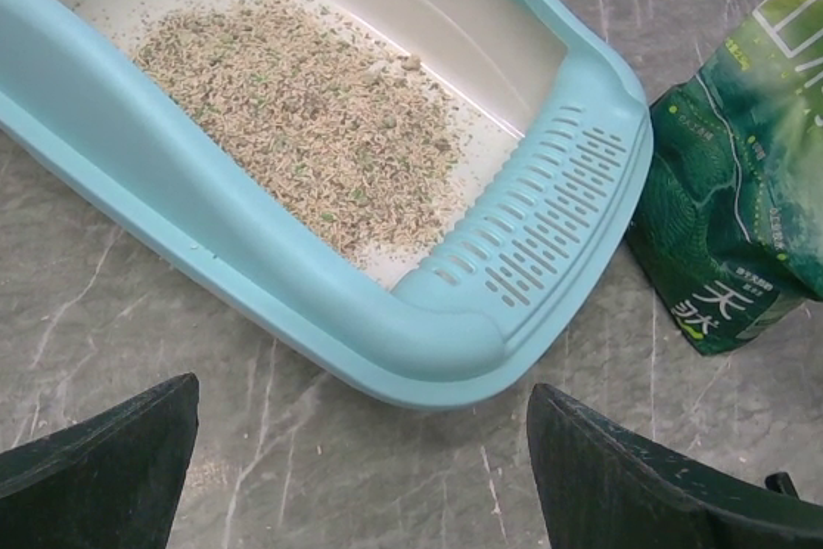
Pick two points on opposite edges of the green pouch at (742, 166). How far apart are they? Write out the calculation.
Physical size ≈ 22.6 cm
Edge pixels: (742, 24), (742, 344)
Size in the image = 344 - 24 = 320 px
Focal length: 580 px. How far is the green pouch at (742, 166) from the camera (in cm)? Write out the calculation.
Distance from the camera = focal length × physical size / size in the image = 580 × 22.6 / 320 = 41.0 cm
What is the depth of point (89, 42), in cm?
25.7
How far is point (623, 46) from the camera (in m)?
0.59
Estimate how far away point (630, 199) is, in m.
0.38
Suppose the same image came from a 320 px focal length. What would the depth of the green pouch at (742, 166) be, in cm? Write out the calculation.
Distance from the camera = focal length × physical size / size in the image = 320 × 22.6 / 320 = 22.6 cm
